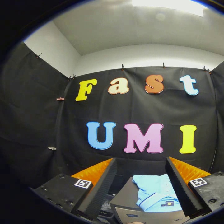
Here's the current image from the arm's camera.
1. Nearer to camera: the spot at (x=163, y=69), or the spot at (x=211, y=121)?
The spot at (x=211, y=121)
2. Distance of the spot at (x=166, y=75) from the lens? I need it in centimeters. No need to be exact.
About 96cm
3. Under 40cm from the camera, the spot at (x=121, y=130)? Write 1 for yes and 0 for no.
0
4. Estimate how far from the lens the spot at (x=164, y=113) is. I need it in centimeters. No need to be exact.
About 83cm
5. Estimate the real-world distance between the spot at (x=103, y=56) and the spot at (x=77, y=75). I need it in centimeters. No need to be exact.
About 118cm
